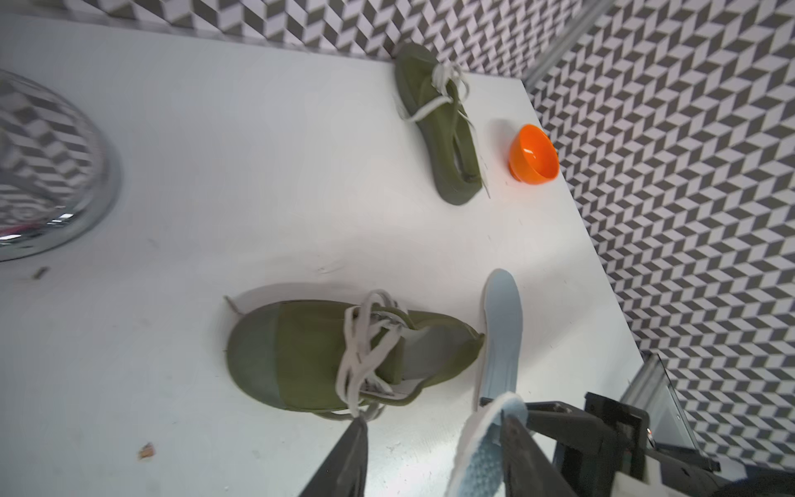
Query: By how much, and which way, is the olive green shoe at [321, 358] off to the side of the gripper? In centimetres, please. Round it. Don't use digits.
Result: left by eight centimetres
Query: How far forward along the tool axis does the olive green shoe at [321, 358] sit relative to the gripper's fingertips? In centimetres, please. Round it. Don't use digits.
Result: twelve centimetres
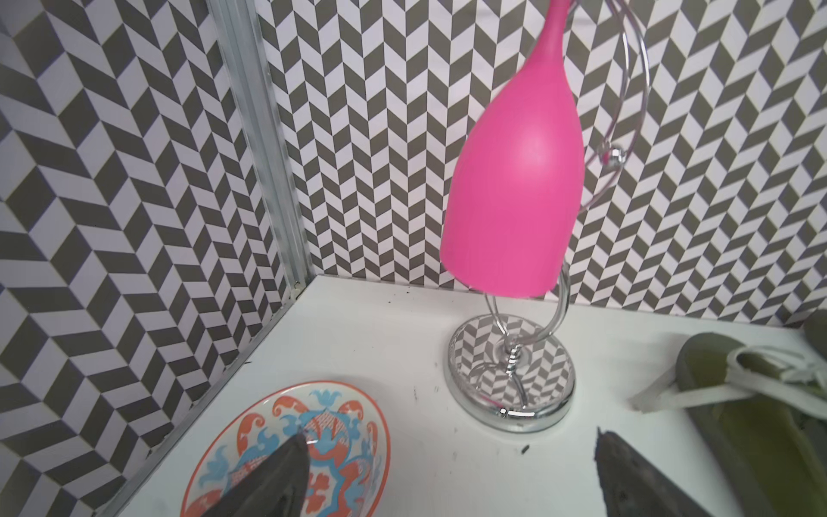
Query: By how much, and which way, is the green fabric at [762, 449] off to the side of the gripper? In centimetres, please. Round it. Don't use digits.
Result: right by twenty-eight centimetres
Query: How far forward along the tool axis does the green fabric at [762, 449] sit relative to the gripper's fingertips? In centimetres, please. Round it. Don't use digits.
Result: nine centimetres
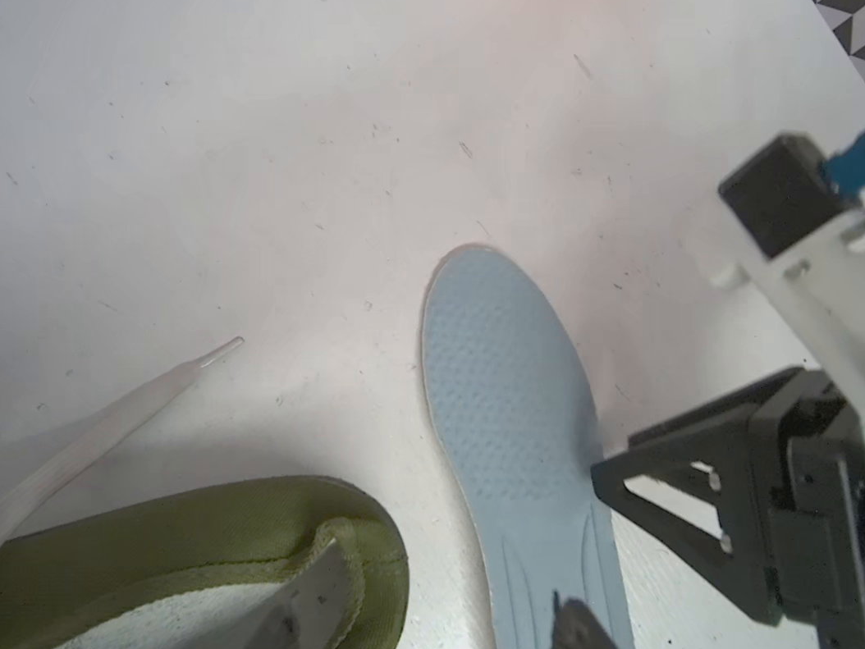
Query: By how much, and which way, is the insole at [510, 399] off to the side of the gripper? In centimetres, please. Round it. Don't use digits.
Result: right by six centimetres
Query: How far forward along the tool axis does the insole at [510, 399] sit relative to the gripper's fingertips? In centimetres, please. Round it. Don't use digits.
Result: fifteen centimetres
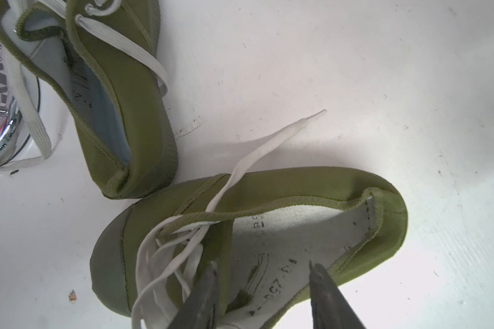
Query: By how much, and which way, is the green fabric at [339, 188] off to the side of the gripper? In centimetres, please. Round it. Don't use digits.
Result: right by seven centimetres
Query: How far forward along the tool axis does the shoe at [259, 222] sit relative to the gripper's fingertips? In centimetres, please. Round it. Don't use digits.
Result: eight centimetres
